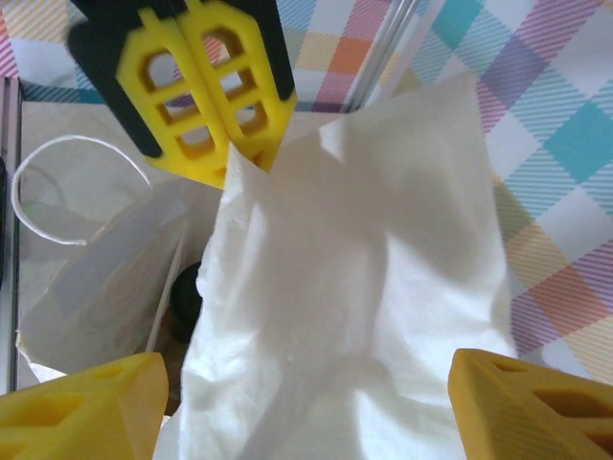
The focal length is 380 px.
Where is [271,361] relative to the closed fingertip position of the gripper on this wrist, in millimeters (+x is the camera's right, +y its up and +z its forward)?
(-10, -3, 17)

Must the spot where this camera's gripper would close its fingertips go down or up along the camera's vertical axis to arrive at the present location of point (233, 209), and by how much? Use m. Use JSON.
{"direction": "up", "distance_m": 0.042}

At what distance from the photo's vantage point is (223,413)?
107 millimetres

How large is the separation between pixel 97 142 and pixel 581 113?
768mm

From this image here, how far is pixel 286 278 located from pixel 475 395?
61mm

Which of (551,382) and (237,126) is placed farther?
(237,126)

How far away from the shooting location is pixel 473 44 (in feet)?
2.27

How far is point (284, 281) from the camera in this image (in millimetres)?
119

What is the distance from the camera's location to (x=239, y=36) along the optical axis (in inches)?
3.97

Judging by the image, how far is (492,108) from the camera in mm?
673

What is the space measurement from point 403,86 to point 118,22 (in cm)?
86.2

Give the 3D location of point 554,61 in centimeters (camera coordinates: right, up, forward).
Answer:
(39.0, 26.2, 57.6)

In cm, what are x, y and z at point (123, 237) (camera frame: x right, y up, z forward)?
(-13.5, -0.4, 28.2)

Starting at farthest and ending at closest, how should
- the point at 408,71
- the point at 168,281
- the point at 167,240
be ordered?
the point at 408,71
the point at 168,281
the point at 167,240

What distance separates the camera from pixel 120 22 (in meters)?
0.09

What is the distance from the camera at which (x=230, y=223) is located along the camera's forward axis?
0.12 meters

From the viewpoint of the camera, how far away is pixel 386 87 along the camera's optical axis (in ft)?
2.97

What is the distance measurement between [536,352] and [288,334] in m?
0.69

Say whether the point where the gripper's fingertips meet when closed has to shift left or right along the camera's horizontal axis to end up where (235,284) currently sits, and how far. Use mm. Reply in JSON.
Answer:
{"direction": "left", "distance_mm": 21}

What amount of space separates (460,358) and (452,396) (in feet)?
0.04

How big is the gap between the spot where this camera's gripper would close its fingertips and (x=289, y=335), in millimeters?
25

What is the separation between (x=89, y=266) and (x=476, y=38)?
0.74m

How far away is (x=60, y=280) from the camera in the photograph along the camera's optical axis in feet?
0.76

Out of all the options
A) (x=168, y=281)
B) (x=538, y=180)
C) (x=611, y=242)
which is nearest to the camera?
(x=168, y=281)

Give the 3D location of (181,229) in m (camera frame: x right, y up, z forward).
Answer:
(-0.119, 0.002, 0.372)

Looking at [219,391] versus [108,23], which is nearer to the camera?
[108,23]

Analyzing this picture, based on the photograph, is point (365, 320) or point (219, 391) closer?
point (219, 391)
